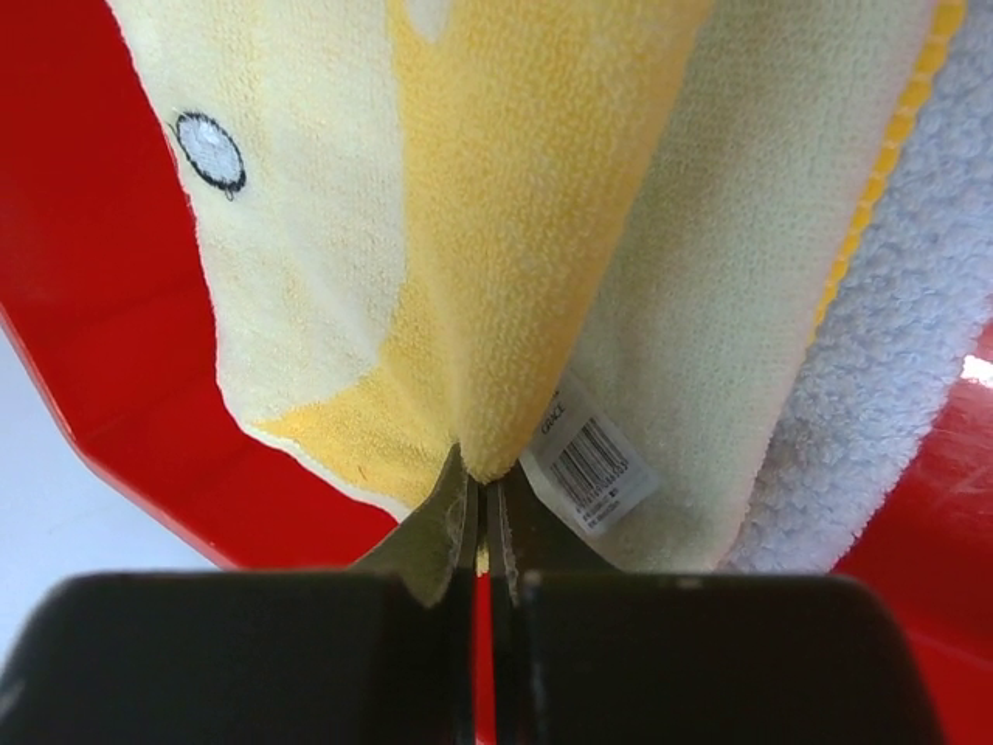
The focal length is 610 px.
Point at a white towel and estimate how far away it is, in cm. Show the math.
Position in the image: (916, 357)
Edges: (844, 278), (975, 337)
Span in the image = √((975 − 844)² + (337 − 278)²) = 144 px
Physical span ≈ 2.1 cm
Depth = focal length × physical span / span in the image = 610 × 2.1 / 144 = 8.9 cm
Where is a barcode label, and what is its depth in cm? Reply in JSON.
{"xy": [595, 466], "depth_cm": 12.4}
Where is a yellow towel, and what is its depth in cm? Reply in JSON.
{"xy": [512, 233], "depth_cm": 9.3}
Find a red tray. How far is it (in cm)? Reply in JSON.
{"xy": [93, 311], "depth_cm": 22.5}
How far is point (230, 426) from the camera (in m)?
0.24
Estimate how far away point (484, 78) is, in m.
0.09
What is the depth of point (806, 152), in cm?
8.1
